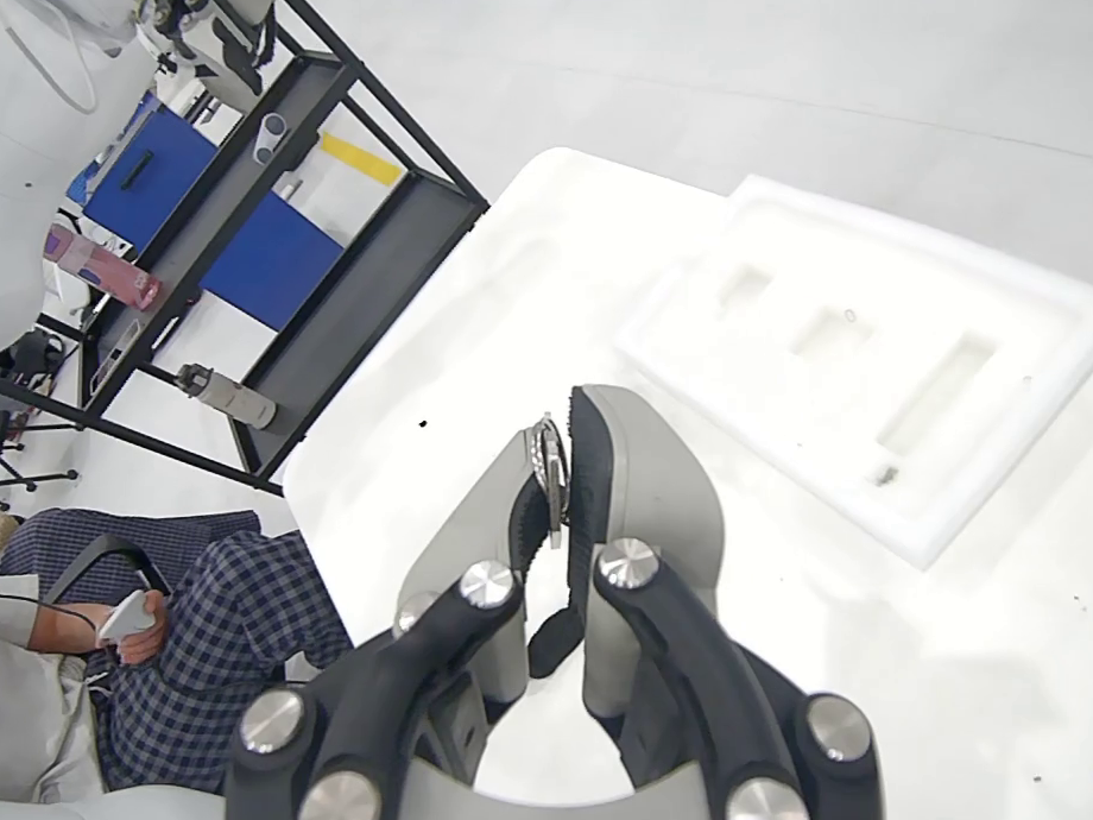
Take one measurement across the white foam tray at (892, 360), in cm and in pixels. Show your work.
True size: about 21.0 cm
Edges: (774, 465), (941, 233)
Size in pixels = sqrt((941 - 774)^2 + (465 - 233)^2) = 286 px
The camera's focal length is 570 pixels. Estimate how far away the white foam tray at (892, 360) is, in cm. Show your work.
Depth = focal length * true size / size in pixels = 570 * 21.0 / 286 = 41.9 cm
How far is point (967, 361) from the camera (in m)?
0.37
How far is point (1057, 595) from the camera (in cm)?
31.9
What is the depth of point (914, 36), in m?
1.25
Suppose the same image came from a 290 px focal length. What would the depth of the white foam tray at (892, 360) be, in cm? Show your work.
Depth = focal length * true size / size in pixels = 290 * 21.0 / 286 = 21.3 cm
